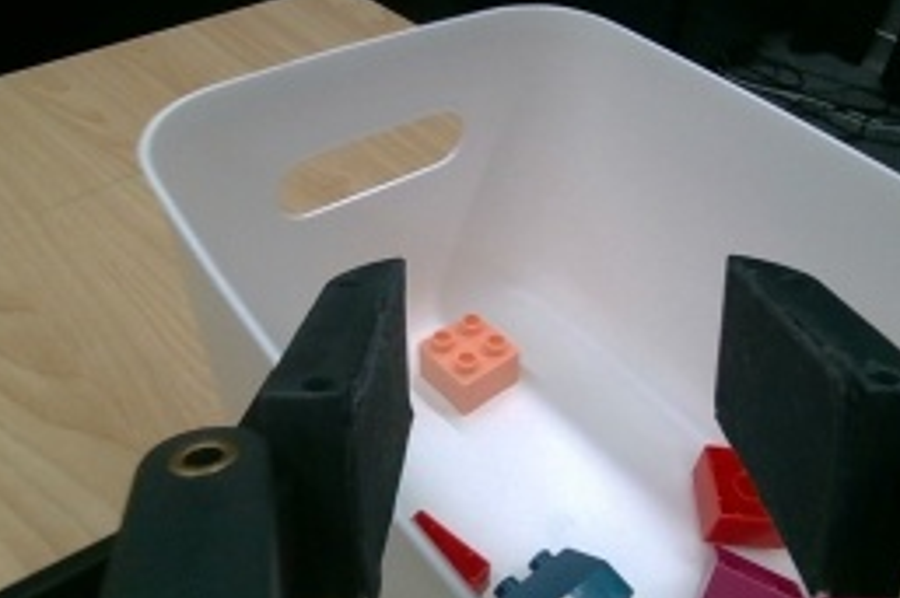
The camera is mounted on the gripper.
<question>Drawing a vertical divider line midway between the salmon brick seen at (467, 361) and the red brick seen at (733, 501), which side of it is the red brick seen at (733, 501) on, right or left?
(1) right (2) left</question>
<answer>(1) right</answer>
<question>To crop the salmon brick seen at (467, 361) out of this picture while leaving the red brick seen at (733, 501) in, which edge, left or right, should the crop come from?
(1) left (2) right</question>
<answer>(1) left</answer>
